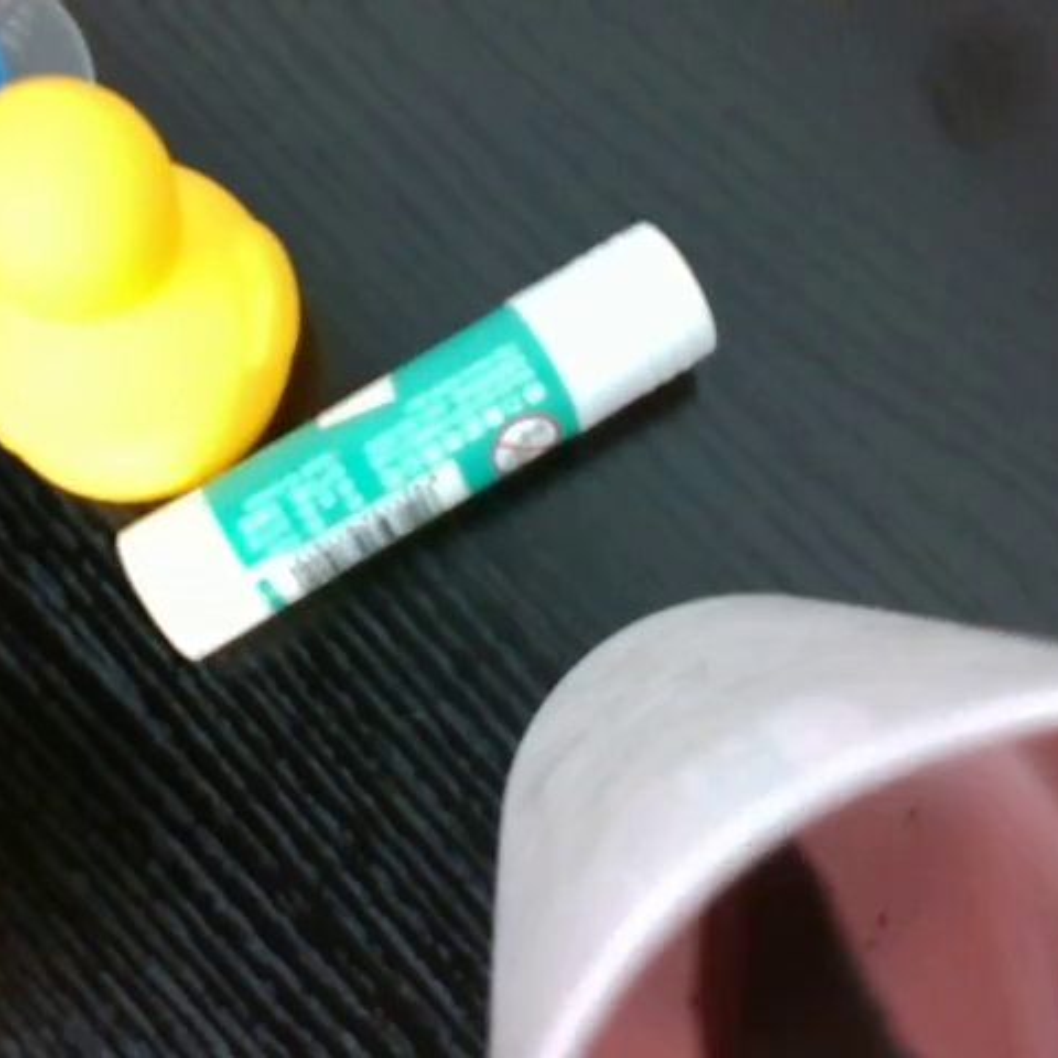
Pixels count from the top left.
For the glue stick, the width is 2.1 centimetres.
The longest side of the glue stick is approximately 9.2 centimetres.
